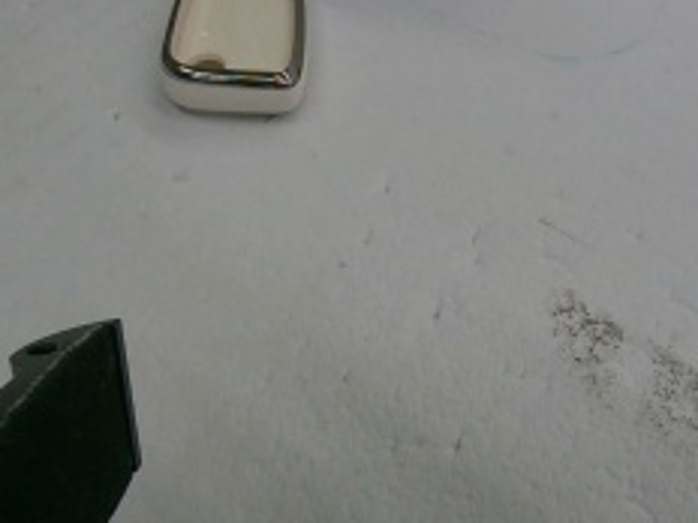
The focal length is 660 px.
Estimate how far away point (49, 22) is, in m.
0.21
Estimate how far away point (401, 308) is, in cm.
15.8
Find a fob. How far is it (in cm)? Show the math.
Position in the image: (236, 37)
Edges: (166, 37), (305, 37)
Size in the image = 305 - 166 = 139 px
Real size ~ 3.9 cm
Distance = focal length * real size / size in the image = 660 * 3.9 / 139 = 18.5 cm
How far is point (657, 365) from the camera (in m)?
0.15
